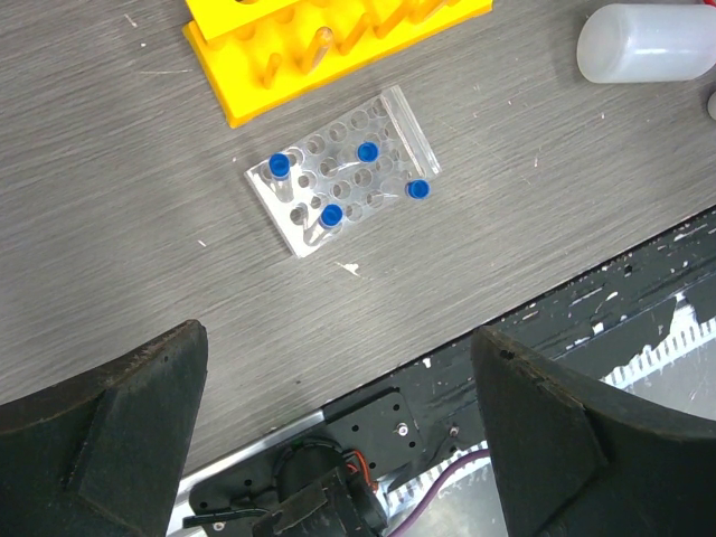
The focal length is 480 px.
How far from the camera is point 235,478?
0.40 meters

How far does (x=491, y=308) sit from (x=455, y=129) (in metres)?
0.16

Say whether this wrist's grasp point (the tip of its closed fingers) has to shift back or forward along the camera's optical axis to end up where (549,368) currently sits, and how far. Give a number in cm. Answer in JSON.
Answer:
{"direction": "back", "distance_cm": 4.5}

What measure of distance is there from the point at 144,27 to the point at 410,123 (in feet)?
0.67

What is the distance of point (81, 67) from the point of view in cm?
33.6

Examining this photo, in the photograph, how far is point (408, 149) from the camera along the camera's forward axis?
375mm

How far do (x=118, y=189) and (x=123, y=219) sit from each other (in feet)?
0.07

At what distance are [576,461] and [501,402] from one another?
38mm

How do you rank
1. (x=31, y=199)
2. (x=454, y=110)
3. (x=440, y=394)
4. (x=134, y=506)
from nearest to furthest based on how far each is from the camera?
(x=134, y=506) < (x=31, y=199) < (x=454, y=110) < (x=440, y=394)

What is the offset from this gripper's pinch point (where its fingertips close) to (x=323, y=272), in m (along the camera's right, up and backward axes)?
(-0.022, 0.016, -0.252)

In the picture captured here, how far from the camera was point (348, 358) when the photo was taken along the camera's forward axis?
0.42 metres

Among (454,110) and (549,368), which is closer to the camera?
(549,368)

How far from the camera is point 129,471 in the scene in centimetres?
9.4

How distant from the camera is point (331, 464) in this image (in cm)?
36.7

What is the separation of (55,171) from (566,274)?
0.44m

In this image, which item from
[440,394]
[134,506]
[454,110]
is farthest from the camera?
[440,394]

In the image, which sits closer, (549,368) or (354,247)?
(549,368)

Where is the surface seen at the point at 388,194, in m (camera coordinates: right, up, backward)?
(0.024, 0.058, -0.379)

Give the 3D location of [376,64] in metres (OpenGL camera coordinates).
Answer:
(0.015, 0.163, -0.387)

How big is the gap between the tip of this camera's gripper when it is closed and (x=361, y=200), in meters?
0.24

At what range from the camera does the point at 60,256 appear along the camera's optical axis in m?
0.35

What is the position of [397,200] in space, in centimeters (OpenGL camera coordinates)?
(3.3, 5.7, -40.9)

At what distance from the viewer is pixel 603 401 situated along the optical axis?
0.277 feet

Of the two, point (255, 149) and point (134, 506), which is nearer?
point (134, 506)

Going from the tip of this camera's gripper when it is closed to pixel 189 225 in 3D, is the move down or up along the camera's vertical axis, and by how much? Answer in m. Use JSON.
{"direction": "up", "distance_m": 0.052}

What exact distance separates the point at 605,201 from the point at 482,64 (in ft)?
0.57

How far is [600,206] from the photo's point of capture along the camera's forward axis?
18.00 inches
